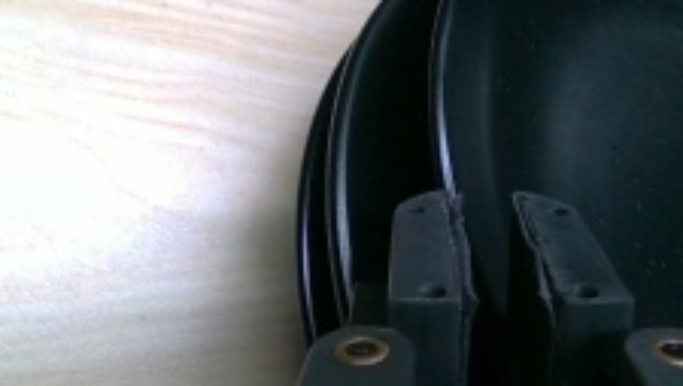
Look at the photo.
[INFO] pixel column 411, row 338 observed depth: 3.1 inches
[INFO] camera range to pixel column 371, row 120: 5.3 inches
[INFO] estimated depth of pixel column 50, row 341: 4.8 inches
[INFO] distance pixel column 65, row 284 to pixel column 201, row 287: 1.0 inches
